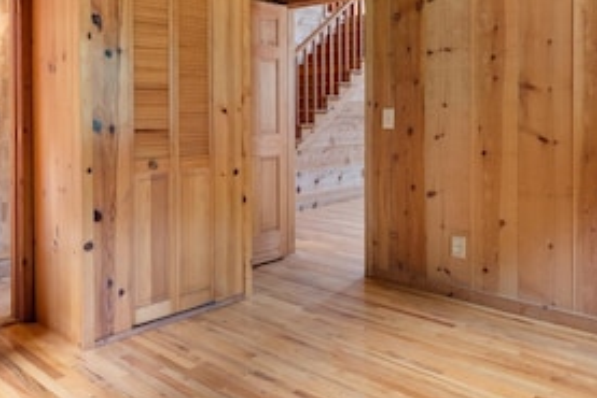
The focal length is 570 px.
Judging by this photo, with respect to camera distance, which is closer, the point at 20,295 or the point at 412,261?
the point at 20,295

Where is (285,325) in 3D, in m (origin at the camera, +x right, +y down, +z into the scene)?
(-0.11, 0.71, 3.47)

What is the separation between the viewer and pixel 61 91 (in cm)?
288

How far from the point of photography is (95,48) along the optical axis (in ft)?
9.15

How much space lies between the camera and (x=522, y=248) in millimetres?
3765

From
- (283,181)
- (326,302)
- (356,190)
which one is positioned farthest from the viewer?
(356,190)

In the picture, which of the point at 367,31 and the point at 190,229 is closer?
the point at 190,229

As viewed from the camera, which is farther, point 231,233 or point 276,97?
point 276,97

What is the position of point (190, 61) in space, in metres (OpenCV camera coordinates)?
(-0.66, -0.84, 3.27)

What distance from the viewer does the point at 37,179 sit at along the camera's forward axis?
10.4 feet

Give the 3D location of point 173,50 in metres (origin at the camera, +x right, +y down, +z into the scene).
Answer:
(-0.74, -0.88, 3.16)

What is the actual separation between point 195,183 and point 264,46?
59.8 inches

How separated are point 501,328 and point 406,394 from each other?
3.58 ft

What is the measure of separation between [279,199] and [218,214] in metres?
1.22

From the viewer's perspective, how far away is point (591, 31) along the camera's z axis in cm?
334

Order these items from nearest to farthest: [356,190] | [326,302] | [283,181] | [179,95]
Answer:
[179,95] < [326,302] < [283,181] < [356,190]

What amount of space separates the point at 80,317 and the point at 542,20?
10.3 ft

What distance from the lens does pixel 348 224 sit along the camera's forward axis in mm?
6266

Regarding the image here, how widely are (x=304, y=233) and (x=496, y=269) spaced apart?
2292 mm

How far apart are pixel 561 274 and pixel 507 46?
1396mm

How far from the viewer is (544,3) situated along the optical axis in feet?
11.3

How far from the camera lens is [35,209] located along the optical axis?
3232 mm

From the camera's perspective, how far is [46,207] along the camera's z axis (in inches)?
124
